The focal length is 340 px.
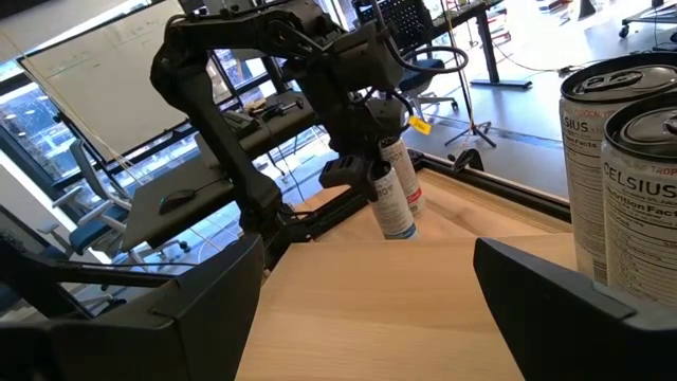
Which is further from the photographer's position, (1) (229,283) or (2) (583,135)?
(2) (583,135)

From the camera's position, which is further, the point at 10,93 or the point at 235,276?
the point at 10,93

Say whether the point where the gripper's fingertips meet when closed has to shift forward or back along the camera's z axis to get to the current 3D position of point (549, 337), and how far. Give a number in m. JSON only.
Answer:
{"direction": "back", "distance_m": 0.035}

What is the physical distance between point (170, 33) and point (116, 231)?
2459 millimetres

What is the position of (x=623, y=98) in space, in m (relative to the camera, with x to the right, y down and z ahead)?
(0.130, -0.043, 0.159)

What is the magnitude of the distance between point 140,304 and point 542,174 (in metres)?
2.24

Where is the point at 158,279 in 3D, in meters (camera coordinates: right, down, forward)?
(-0.344, 0.165, 0.625)

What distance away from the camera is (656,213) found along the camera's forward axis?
13.0cm

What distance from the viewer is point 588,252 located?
0.747 feet

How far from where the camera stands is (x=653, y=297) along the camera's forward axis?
0.15 meters

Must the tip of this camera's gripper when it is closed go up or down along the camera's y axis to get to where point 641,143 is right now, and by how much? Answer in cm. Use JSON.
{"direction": "up", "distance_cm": 3.7}

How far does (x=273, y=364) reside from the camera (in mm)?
314

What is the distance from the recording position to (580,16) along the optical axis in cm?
358.8

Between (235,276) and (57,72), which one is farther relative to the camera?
(57,72)

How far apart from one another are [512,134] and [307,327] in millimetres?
2491

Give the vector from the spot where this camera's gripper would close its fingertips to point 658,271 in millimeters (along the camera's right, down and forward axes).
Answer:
(121, 16, 34)

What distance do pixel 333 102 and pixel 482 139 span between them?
2353 millimetres

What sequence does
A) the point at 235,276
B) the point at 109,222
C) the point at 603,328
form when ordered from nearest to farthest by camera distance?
the point at 603,328 < the point at 235,276 < the point at 109,222

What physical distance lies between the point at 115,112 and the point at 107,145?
27.9 centimetres

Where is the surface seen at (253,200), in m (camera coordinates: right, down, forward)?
(-0.169, 0.019, 0.630)

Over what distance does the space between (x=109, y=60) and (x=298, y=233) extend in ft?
9.39

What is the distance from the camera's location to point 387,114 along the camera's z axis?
45.4 cm

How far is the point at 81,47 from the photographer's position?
257.4 cm

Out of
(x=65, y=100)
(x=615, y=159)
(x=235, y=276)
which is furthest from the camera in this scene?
(x=65, y=100)

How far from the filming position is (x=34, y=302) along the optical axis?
1.786 feet

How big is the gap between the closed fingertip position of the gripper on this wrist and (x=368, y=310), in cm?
23.4

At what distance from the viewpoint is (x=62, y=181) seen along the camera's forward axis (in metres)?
3.01
